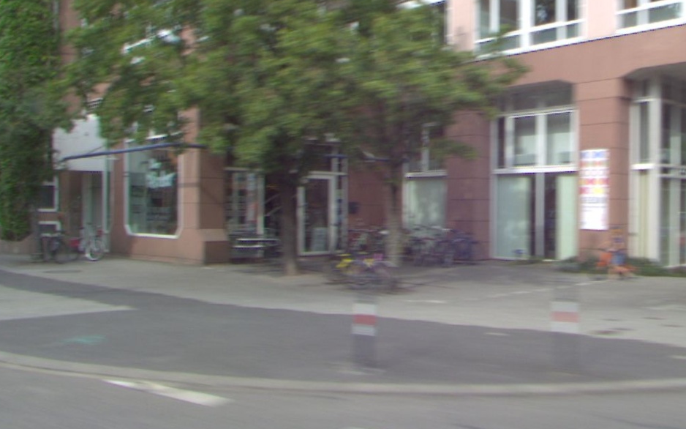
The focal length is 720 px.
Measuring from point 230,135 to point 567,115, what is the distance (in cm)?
952

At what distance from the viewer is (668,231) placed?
18.0 m

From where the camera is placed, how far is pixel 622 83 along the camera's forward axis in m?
17.3

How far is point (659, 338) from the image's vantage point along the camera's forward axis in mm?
8415

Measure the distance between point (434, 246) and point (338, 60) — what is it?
1246 centimetres

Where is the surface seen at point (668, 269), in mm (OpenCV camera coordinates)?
(8427, 1393, 17534)

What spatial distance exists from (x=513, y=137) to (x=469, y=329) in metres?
12.9

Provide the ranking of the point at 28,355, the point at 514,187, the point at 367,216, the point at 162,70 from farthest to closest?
the point at 367,216
the point at 514,187
the point at 162,70
the point at 28,355

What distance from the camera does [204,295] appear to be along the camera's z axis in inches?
572

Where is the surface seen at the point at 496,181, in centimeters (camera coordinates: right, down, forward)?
(472, -100, 2180)

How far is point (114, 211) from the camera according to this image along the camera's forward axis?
25.5 metres

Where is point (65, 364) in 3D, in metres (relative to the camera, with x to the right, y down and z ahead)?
(-2.81, 1.49, 8.14)

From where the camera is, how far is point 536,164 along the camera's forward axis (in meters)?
21.1

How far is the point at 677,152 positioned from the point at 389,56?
9.11m

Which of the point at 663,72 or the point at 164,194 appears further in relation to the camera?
the point at 164,194

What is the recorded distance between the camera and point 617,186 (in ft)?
57.0

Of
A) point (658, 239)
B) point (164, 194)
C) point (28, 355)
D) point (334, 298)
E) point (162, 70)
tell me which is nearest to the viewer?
point (28, 355)

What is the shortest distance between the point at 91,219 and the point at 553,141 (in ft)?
53.6

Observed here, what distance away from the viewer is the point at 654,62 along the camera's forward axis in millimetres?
16460

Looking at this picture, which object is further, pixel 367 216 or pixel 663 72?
pixel 367 216

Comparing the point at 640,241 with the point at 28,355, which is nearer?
the point at 28,355

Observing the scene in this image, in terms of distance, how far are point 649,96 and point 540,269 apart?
526cm

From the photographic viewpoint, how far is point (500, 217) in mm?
21804
